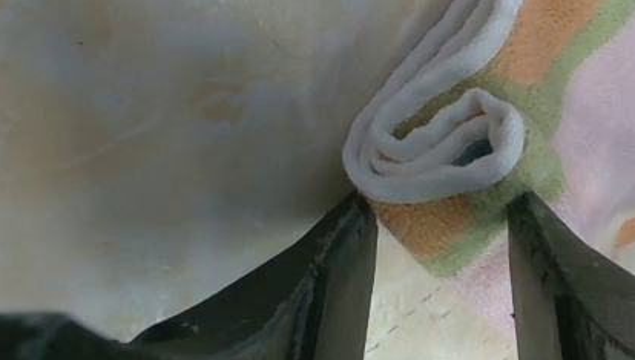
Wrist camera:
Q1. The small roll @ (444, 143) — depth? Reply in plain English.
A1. From the lens, the small roll @ (444, 143) is about 13.0 cm away.

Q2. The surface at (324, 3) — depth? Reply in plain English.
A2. From the lens, the surface at (324, 3) is about 12.3 cm away.

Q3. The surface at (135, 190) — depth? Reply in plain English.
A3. From the lens, the surface at (135, 190) is about 12.2 cm away.

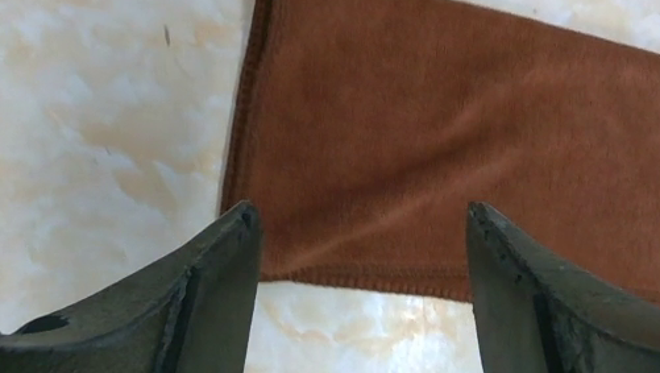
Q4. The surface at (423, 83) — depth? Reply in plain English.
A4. From the lens, the surface at (423, 83) is about 27.7 cm away.

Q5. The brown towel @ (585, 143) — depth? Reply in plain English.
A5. From the lens, the brown towel @ (585, 143) is about 30.2 cm away.

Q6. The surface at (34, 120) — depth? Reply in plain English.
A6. From the lens, the surface at (34, 120) is about 23.3 cm away.

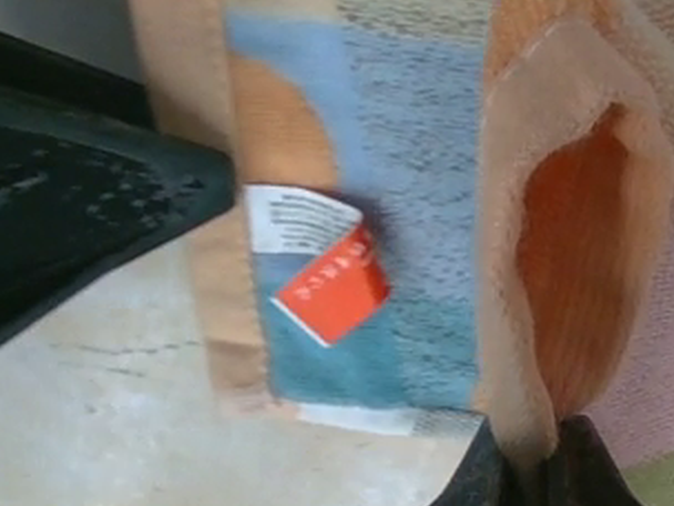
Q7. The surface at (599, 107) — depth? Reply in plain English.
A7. From the lens, the surface at (599, 107) is about 11.6 cm away.

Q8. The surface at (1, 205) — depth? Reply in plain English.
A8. From the lens, the surface at (1, 205) is about 17.4 cm away.

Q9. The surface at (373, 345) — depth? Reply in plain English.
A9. From the lens, the surface at (373, 345) is about 20.8 cm away.

